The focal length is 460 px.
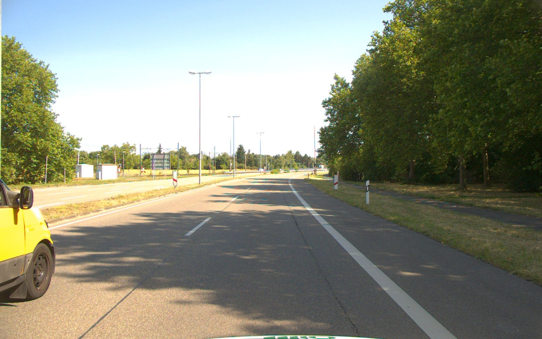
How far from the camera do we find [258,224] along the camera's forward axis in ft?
42.4

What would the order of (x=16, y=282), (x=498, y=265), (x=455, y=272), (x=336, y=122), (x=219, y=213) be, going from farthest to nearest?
(x=336, y=122)
(x=219, y=213)
(x=498, y=265)
(x=455, y=272)
(x=16, y=282)

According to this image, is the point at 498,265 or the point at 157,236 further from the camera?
the point at 157,236

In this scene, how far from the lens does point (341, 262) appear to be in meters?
7.64

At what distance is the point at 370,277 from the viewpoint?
663 cm

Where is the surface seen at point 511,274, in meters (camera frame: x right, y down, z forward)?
(3.61, 1.56, 6.96)

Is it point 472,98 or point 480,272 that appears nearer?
point 480,272

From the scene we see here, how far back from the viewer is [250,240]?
392 inches

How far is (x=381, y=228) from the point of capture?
40.3ft

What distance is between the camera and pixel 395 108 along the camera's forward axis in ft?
125

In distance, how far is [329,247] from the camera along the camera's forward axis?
30.1 feet

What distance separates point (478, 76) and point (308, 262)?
16421 mm

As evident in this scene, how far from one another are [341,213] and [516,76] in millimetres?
8383

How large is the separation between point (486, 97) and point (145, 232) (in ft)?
60.1

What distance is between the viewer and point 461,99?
2066cm

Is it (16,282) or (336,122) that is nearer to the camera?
(16,282)

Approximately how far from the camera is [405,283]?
638cm

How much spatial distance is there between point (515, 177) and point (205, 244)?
32064mm

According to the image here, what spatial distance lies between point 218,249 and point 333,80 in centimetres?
5931

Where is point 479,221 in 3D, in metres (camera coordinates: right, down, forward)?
(6.10, 1.57, 13.64)

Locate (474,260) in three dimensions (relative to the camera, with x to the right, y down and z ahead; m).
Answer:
(3.51, 1.57, 8.04)

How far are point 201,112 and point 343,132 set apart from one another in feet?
80.2

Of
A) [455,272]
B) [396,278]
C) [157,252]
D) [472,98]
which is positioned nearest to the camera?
[396,278]
